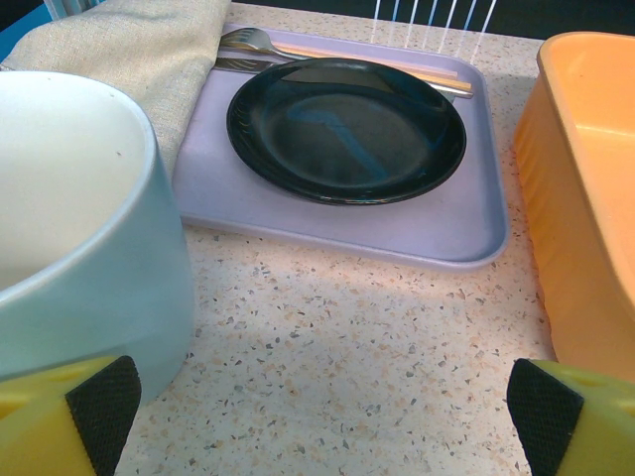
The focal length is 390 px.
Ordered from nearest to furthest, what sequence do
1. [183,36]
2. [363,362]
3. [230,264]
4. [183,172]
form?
1. [363,362]
2. [230,264]
3. [183,172]
4. [183,36]

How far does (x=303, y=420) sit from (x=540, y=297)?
132 mm

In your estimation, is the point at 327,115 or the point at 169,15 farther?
the point at 169,15

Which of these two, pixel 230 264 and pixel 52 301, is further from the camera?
pixel 230 264

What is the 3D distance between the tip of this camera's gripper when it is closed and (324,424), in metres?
0.07

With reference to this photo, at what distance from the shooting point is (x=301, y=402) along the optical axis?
15.6 cm

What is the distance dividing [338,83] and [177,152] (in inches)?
4.79

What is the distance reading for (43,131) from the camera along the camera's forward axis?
0.383 feet

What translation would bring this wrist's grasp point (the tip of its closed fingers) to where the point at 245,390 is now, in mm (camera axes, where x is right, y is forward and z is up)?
(-31, 65, -29)

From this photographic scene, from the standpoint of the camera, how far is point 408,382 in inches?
6.45

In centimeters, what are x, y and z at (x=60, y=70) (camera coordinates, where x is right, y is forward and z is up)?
(-16.6, 24.7, 10.8)

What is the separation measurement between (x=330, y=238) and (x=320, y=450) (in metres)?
0.10

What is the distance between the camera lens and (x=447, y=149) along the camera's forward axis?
0.779 feet

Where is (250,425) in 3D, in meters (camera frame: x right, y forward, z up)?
(-0.026, 0.150, -0.073)

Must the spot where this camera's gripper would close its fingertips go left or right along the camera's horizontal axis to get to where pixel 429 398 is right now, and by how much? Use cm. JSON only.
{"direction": "right", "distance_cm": 4.5}

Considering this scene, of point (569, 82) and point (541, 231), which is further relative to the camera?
point (569, 82)

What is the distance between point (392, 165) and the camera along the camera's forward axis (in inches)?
9.33

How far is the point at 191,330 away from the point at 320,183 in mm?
105

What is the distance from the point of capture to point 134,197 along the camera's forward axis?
8.5 cm

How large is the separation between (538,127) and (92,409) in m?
0.24

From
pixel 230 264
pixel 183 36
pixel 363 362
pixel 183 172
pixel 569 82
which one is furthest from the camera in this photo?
pixel 183 36

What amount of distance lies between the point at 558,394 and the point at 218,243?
165 millimetres

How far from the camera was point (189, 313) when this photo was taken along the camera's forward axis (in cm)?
14.4

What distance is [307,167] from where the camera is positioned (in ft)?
0.75

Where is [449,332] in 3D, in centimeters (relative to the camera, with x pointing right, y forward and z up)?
(6.2, 17.9, -4.4)

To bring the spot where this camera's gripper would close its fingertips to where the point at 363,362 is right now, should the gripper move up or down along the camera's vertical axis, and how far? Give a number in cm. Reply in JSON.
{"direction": "down", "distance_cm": 2.0}

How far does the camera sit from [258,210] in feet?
0.70
